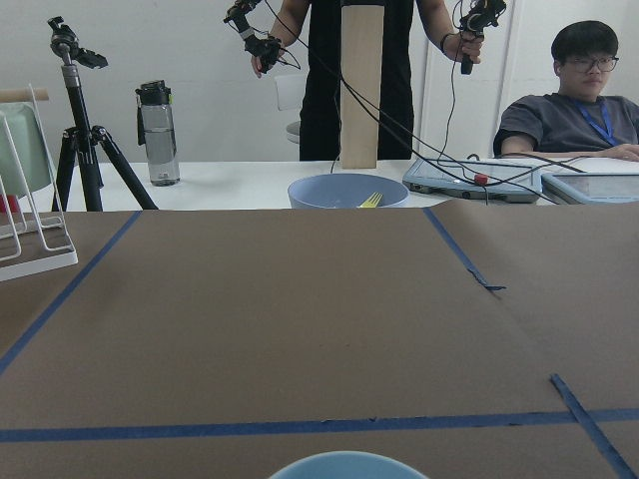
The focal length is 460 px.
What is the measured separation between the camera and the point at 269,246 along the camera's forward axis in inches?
21.10

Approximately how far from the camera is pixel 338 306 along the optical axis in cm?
41.9

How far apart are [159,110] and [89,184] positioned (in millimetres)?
344

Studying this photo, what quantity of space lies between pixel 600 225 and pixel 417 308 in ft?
1.132

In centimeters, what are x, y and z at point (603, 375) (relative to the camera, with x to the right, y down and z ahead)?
(20.5, 9.7, 33.5)

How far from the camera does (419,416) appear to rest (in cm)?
29.9

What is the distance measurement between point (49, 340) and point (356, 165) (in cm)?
96.3

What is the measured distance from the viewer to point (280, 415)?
299 millimetres

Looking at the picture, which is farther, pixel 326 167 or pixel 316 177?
pixel 326 167

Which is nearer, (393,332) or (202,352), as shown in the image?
(202,352)

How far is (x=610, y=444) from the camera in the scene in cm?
27.8

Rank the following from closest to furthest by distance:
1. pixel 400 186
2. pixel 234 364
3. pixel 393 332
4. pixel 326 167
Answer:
pixel 234 364 → pixel 393 332 → pixel 400 186 → pixel 326 167

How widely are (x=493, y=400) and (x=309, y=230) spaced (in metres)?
0.325

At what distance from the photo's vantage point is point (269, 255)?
1.695 ft

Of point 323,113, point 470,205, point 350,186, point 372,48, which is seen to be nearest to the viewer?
point 470,205

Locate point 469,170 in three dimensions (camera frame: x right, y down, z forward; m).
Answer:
(0.356, -0.172, 1.105)

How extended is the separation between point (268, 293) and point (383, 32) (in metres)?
0.978

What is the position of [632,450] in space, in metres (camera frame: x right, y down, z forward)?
(0.186, 0.124, 0.274)

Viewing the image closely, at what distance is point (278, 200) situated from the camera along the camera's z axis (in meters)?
1.001

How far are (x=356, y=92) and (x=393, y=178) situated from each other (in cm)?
23.5

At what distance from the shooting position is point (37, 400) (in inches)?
12.19

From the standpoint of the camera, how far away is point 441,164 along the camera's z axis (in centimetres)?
116.6

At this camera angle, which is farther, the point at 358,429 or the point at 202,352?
the point at 202,352
